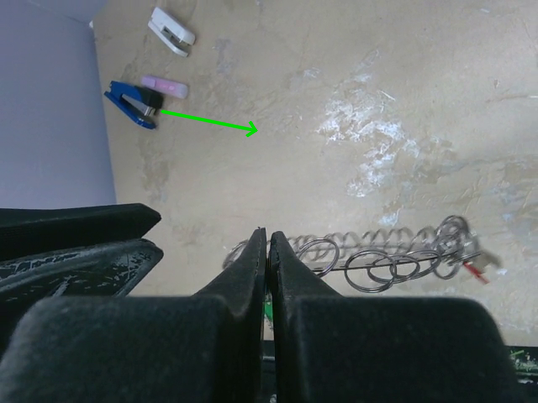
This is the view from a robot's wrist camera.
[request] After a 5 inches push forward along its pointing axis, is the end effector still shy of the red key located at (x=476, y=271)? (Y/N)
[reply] N
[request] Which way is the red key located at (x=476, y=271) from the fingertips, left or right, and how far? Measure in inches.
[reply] Right 8.1 inches
